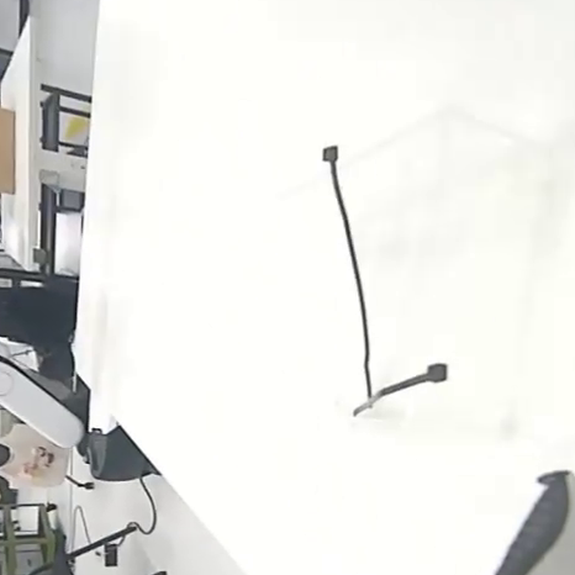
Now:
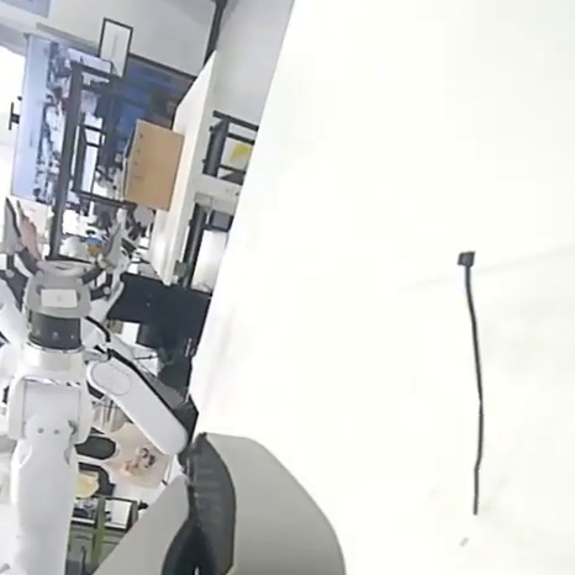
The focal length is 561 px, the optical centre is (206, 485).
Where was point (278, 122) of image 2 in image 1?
[112, 78]
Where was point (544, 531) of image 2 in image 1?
[444, 407]
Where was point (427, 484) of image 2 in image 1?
[329, 396]
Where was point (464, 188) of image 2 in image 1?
[309, 104]
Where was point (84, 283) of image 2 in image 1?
out of view
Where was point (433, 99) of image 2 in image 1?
[263, 22]
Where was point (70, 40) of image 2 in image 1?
out of view
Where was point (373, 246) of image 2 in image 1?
[232, 181]
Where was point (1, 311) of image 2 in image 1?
out of view
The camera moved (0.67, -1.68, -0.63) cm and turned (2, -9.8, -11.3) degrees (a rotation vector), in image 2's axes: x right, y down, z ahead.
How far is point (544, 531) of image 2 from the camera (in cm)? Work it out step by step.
Same point in image 1: (444, 407)
Lens distortion: small
With the camera's turn undone = (444, 407) rotated by (-2, 9.8, 11.3) degrees = (576, 483)
Parallax in y = 483 - 531 = -48 px
Pixels from centre = 483 - 485 = -2 px
Depth = (focal length * move down - pixels from centre * move ahead) / parallax = (561 * (-1.68) - (-2) * (-0.63)) / (-48) = (-942.48 - 1.26) / (-48) = -943.74 / (-48) = 19.7 cm
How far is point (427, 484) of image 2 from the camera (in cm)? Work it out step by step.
Same point in image 1: (329, 396)
Lens distortion: small
With the camera's turn undone = (329, 396) rotated by (-2, 9.8, 11.3) degrees = (447, 448)
Parallax in y = 448 - 484 = -36 px
Pixels from centre = 448 - 485 = -37 px
Depth = (focal length * move down - pixels from centre * move ahead) / parallax = (561 * (-1.68) - (-37) * (-0.63)) / (-36) = (-942.48 - 23.31) / (-36) = -965.79 / (-36) = 26.8 cm
